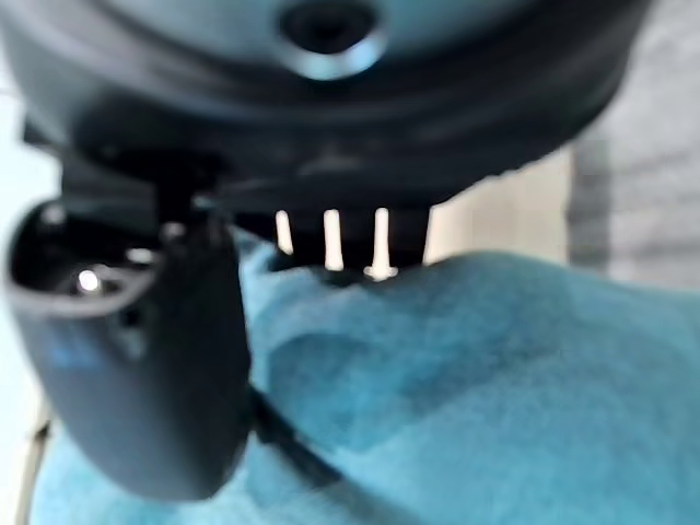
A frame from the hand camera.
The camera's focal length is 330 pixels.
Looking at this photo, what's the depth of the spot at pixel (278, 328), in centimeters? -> 10.9 cm.
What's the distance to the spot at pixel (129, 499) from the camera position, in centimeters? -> 10.2 cm.
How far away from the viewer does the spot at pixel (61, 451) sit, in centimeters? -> 12.3 cm.
